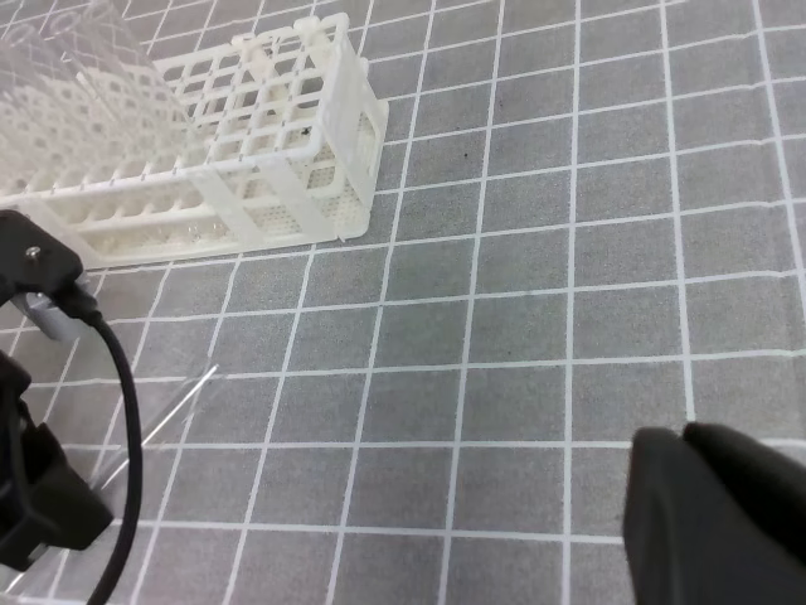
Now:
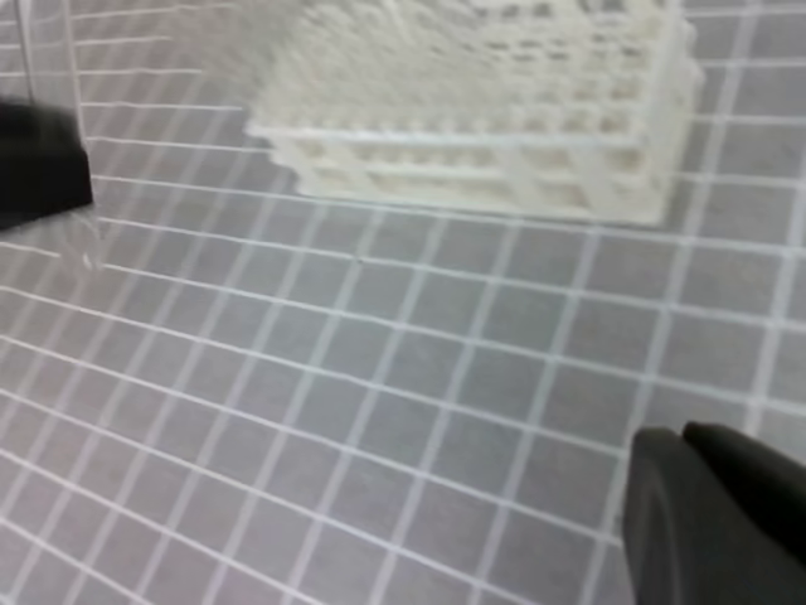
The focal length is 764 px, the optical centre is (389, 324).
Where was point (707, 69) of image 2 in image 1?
[391, 102]
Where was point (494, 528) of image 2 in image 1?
[237, 557]
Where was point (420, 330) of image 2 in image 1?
[148, 380]
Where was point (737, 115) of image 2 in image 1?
[422, 136]
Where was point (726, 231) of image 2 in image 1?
[424, 231]
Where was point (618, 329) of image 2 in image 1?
[342, 334]
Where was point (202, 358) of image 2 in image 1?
out of view
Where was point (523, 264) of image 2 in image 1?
[250, 294]
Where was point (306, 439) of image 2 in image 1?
hidden
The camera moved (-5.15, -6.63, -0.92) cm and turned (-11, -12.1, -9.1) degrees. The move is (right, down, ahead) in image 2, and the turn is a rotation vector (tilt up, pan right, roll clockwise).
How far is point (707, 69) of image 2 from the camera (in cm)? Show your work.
Match in image 1: (391, 102)
Lens distortion: small
Corrected for the turn = (391, 102) rotated by (11, 12.1, 9.1) degrees = (614, -61)
Disparity in y = -61 - 69 = -130 px
Pixels from centre = -61 - 324 = -385 px
Depth = (focal length · move down - pixels from centre · move ahead) / disparity = (764 · (-6.63) - (-385) · (-0.92)) / (-130) = (-5065.32 - 354.2) / (-130) = -5419.52 / (-130) = 41.7 cm
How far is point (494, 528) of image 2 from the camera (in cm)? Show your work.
Match in image 1: (237, 557)
Lens distortion: small
Corrected for the turn = (237, 557) rotated by (11, 12.1, 9.1) degrees = (381, 388)
Disparity in y = 388 - 528 = -140 px
Pixels from centre = 388 - 324 = 64 px
Depth = (focal length · move down - pixels from centre · move ahead) / disparity = (764 · (-6.63) - 64 · (-0.92)) / (-140) = (-5065.32 - (-58.88)) / (-140) = -5006.44 / (-140) = 35.8 cm
